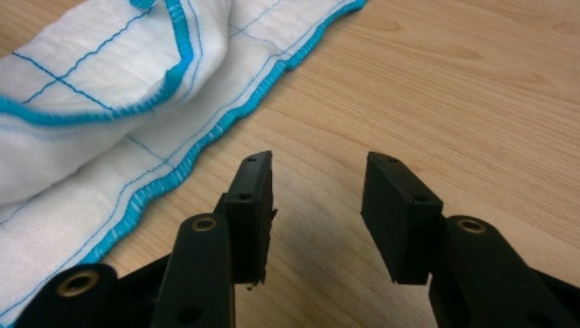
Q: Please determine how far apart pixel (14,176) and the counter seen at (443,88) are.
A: 206 millimeters
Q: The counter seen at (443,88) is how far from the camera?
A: 162 millimeters
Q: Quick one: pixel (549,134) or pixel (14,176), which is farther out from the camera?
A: pixel (549,134)
